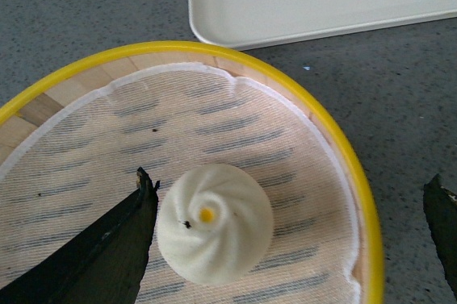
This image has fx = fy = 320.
### Does the TCP fall short of the yellow-rimmed wooden steamer basket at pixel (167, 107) after 0.06 metres along its heading?
yes

### Is the yellow-rimmed wooden steamer basket on the left or right of the gripper as seen in the photo?
left

